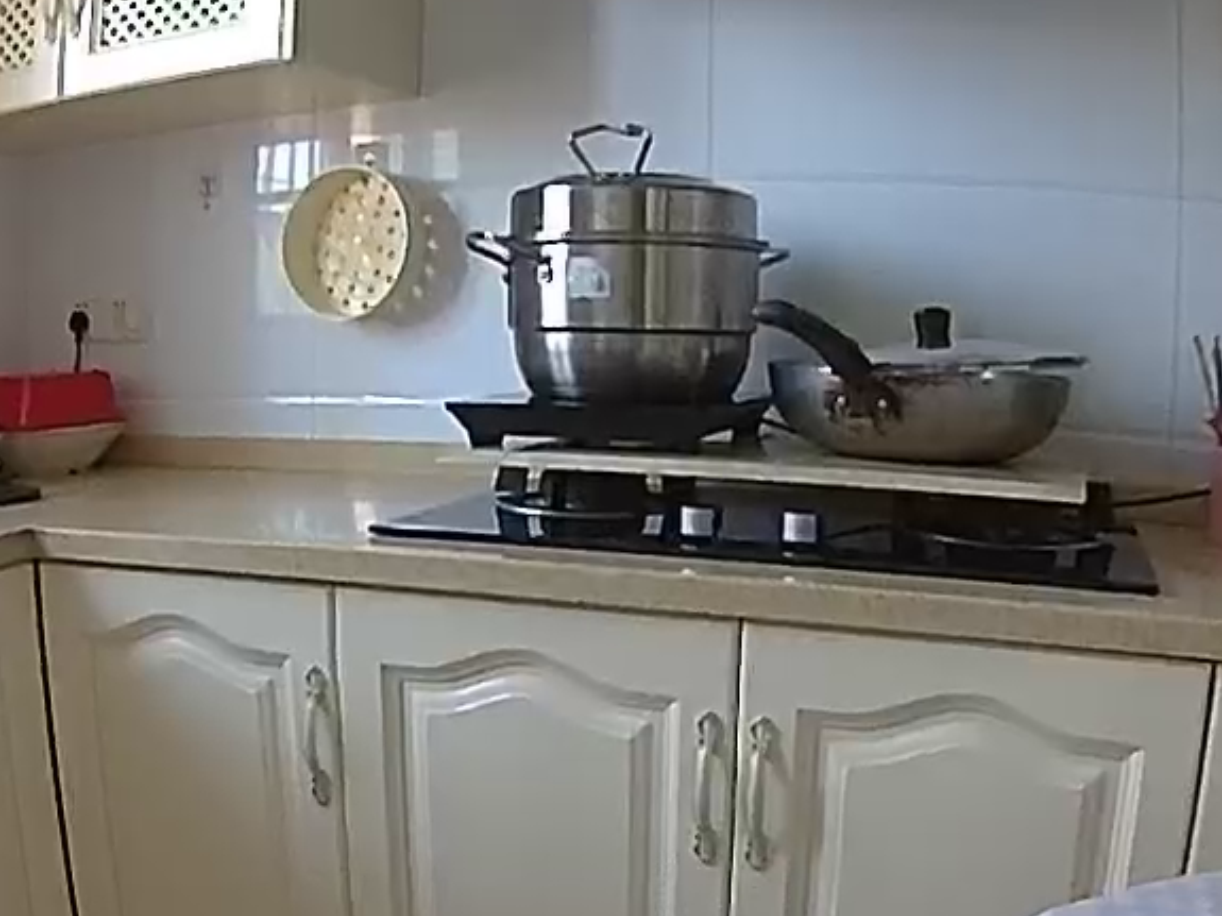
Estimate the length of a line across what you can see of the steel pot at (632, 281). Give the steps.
Actual size ≈ 28.9 cm
Edges: (500, 270), (764, 270)
Apparent size = 764 - 500 = 264 px
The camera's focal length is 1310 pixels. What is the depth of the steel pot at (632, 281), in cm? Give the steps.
Distance = focal length × actual size / apparent size = 1310 × 28.9 / 264 = 143.4 cm
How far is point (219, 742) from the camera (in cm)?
135.1
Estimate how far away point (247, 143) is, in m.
1.82
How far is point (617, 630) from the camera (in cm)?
117.0
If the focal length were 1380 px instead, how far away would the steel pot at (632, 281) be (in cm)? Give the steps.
Distance = focal length × actual size / apparent size = 1380 × 28.9 / 264 = 151.1 cm
